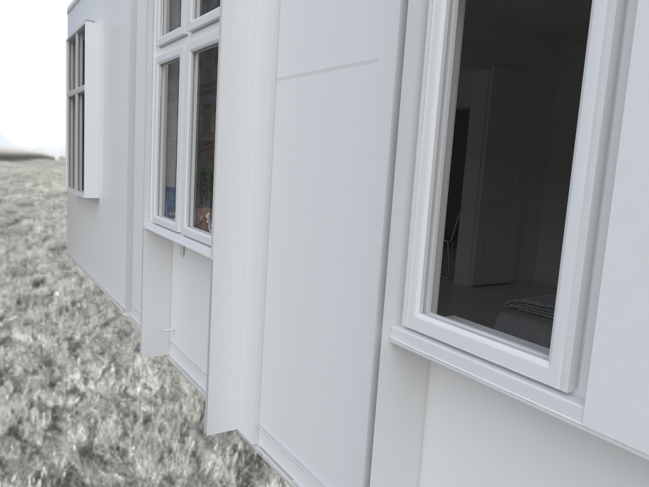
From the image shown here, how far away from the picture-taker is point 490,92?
19.2 feet

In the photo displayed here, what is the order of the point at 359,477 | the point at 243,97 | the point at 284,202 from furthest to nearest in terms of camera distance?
the point at 243,97
the point at 284,202
the point at 359,477

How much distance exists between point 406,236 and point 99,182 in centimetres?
434

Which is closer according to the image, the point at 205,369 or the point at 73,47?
the point at 205,369

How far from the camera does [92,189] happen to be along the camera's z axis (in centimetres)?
507

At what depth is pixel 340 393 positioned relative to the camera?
6.24 ft

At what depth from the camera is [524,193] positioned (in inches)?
254

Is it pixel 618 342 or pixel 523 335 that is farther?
pixel 523 335

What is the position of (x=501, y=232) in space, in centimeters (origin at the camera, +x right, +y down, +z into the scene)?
(197, -10, 625)

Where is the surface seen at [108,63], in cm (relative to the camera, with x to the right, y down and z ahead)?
(-182, -150, 472)

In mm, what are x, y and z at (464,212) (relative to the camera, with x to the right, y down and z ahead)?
(1543, -318, 6205)

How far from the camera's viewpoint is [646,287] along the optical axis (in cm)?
90

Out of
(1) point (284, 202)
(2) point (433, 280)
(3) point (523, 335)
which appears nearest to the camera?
(2) point (433, 280)

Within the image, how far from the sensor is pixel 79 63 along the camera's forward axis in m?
5.33

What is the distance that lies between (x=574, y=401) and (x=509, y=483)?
0.41 meters

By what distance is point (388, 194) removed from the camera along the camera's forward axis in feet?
4.62

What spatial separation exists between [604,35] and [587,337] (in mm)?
530

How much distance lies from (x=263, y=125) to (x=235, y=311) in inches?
31.9

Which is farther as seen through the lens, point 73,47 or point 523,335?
point 73,47

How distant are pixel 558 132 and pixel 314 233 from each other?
5364mm

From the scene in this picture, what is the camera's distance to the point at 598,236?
100 cm

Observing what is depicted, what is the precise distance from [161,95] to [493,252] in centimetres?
426

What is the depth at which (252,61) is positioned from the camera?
2344 millimetres
